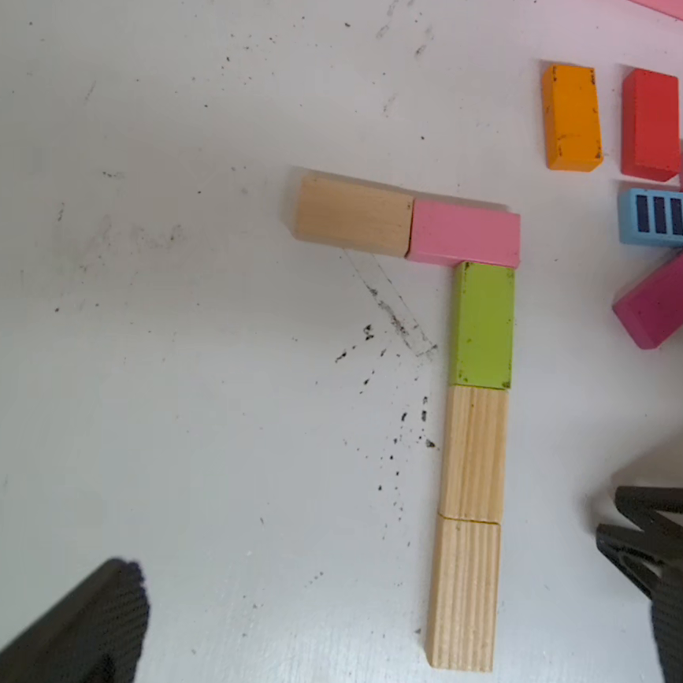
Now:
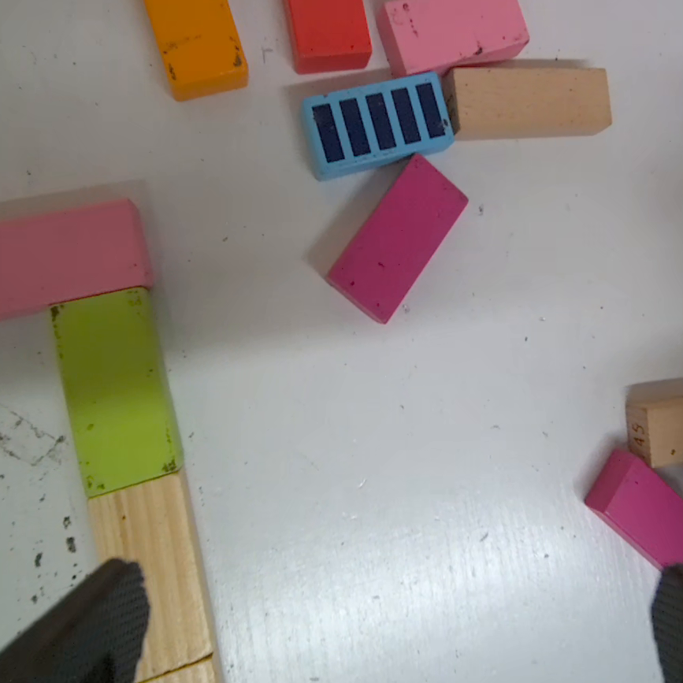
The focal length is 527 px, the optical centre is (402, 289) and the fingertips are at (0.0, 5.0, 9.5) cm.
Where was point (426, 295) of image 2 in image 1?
[677, 341]
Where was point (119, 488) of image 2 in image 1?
[475, 385]
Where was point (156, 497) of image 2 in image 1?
[493, 400]
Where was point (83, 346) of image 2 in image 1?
[475, 291]
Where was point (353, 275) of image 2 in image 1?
[633, 310]
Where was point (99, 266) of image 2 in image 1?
[496, 248]
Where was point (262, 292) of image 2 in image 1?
[573, 300]
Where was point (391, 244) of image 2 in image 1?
[669, 296]
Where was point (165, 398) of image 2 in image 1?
[511, 341]
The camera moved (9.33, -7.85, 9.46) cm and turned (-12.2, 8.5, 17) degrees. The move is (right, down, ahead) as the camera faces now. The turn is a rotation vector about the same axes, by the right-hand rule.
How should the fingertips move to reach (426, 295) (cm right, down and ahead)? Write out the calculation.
In image 1: (677, 341)
Lens distortion: small
With the camera's turn undone = (677, 341) rotated by (12.2, -8.5, -17) degrees = (575, 162)
Parallax in x = 575 - 426 = 149 px
Pixels from centre = 575 - 402 = 173 px
Depth = (focal length × move right - pixels from centre × move ahead) / parallax = (527 × 9.33 - 173 × 9.46) / 149 = (4916.91 - 1636.58) / 149 = 3280.33 / 149 = 22.0 cm
Right of the camera = (x - centre x) × depth / focal length = (426 - 402) × 22.0 / 527 = 1.0 cm
Down from the camera = (y - centre y) × depth / focal length = (295 - 289) × 22.0 / 527 = 0.3 cm
From the fingertips = (right, down, depth) - fingertips = (1.0, 0.3, 22.0) - (0.0, 5.0, 9.5) = (1.0, -4.7, 12.5) cm
Between the fingers? no
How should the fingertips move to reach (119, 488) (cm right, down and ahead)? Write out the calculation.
In image 1: (475, 385)
Lens distortion: small
With the camera's turn undone = (475, 385) rotated by (12.2, -8.5, -17) degrees = (405, 259)
Parallax in x = 405 - 119 = 286 px
Pixels from centre = 405 - 402 = 3 px
Depth = (focal length × move right - pixels from centre × move ahead) / parallax = (527 × 9.33 - 3 × 9.46) / 286 = (4916.91 - 28.38) / 286 = 4888.53 / 286 = 17.1 cm
Right of the camera ≈ -9.2 cm
Down from the camera ≈ 6.1 cm
From the fingertips = (right, down, depth) - fingertips = (-9.2, 6.1, 17.1) - (0.0, 5.0, 9.5) = (-9.2, 1.1, 7.6) cm
Between the fingers? no
